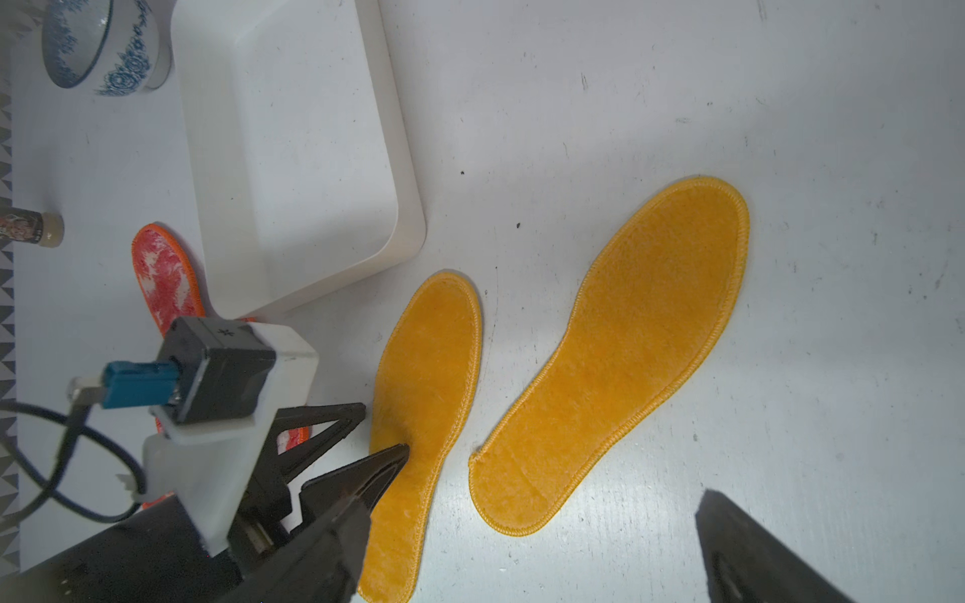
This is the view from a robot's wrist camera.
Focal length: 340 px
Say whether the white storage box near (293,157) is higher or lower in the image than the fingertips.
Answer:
higher
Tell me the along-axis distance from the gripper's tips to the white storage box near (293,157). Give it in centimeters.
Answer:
25.6 cm
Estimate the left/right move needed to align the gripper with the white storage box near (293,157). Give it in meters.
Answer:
0.187 m to the left
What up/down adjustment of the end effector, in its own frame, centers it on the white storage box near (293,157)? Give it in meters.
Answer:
0.072 m up
